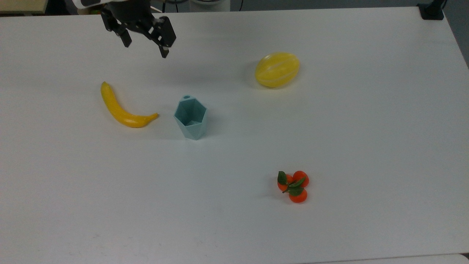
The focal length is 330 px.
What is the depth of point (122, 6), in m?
0.576
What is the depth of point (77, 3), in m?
0.538
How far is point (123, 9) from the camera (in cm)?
58.2
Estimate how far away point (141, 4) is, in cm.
59.2
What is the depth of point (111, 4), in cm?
57.8
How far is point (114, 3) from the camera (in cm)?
57.6
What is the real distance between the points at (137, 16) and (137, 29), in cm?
4.4
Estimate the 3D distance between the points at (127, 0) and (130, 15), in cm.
2.8
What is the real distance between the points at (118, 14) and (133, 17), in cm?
2.7
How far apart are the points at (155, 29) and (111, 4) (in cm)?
10.8
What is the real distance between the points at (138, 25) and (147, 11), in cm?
4.0
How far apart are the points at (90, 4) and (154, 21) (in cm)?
12.1
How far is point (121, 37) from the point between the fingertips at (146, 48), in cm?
5.7
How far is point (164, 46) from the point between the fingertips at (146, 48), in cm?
6.4
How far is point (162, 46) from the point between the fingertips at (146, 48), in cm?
6.7
